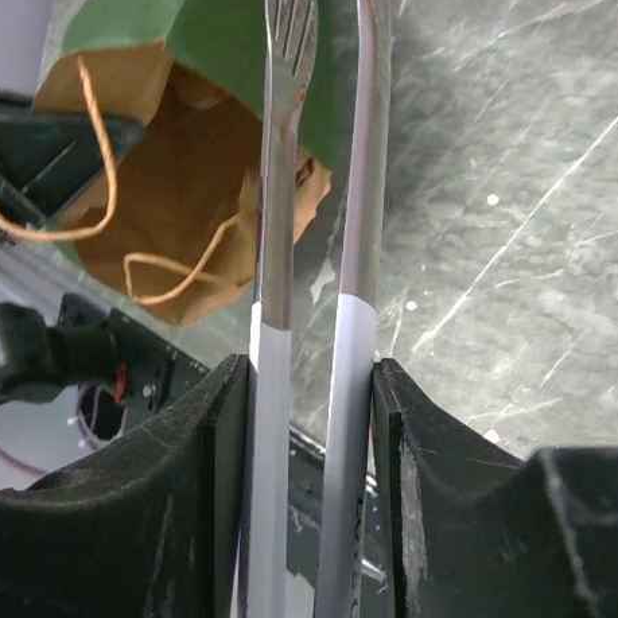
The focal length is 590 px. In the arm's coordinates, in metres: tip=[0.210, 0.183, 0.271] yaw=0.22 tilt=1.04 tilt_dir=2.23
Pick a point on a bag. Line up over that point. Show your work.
Bag: pixel (164, 35)
Spot straight below the gripper: (313, 365)
Offset right in the image ≈ -0.121 m
Offset up in the image ≈ 0.137 m
Image right, in the arm's axes = (cos(yaw), sin(yaw)) = (cos(0.22), sin(0.22)) = (0.976, 0.218)
Image up, in the arm's axes = (-sin(yaw), cos(yaw)) = (-0.218, 0.976)
Move = offset right × image right + offset up × image up = -0.121 × (0.976, 0.218) + 0.137 × (-0.218, 0.976) = (-0.148, 0.107) m
New position = tip + move = (0.210, 0.183) + (-0.148, 0.107) = (0.062, 0.290) m
Length of the move = √((-0.148)² + 0.107²) = 0.183 m
Lined up before the move (within 0.02 m)? 0.183 ≥ 0.02, so no
